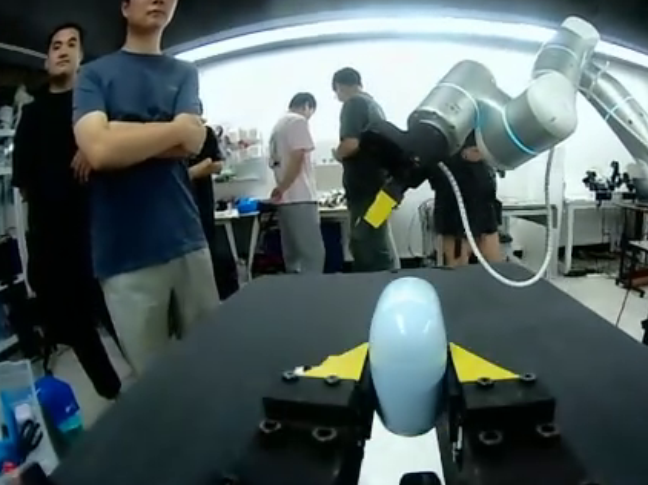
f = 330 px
distant one of point (229, 241), the case at pixel (410, 369) - point (229, 241)
camera range to point (283, 168) - 2.1 m
point (204, 34) distance from lens - 2.8 m
Euclidean distance the case at pixel (410, 369) to point (195, 327) - 0.5 m
